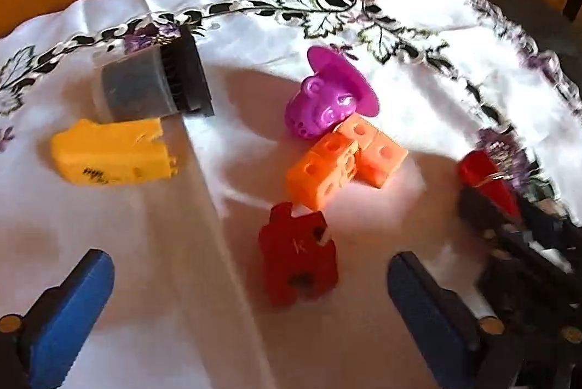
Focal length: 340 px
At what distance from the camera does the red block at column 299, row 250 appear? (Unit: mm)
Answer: 143
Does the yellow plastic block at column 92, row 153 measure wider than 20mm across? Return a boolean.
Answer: True
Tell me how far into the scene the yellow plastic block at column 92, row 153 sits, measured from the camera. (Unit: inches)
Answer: 6.3
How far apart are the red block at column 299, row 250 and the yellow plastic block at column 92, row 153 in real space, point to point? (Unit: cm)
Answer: 11.3
